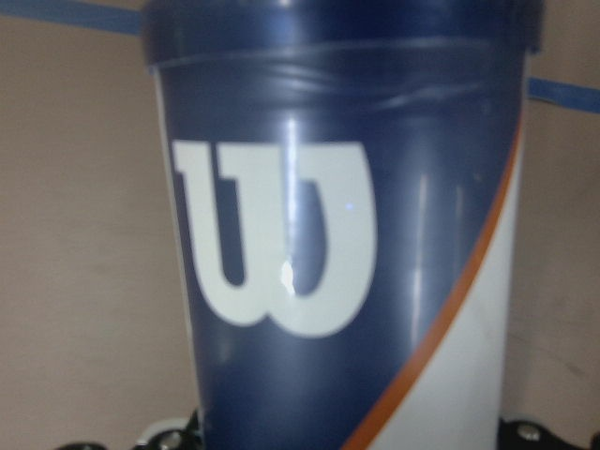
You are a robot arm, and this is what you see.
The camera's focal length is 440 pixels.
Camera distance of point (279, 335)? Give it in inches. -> Roughly 3.6 inches from the viewpoint.
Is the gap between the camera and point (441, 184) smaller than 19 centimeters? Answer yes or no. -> yes
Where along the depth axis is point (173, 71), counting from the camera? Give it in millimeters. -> Looks like 91 millimeters.
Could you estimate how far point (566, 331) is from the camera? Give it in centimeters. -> Looks like 21.1 centimeters.
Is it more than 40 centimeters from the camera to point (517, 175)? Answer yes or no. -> no
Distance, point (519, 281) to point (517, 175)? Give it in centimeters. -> Somewhere around 6.0 centimeters.
